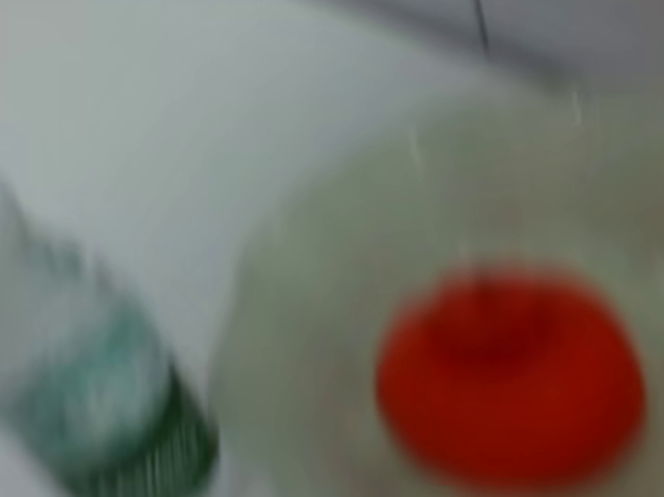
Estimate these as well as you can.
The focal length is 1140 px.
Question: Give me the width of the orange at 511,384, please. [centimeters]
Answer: About 8.2 cm.

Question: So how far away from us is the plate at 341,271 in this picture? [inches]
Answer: About 16.9 in.

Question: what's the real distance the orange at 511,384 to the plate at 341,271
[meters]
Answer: About 0.090 m.

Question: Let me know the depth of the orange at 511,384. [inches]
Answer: About 14.1 in.

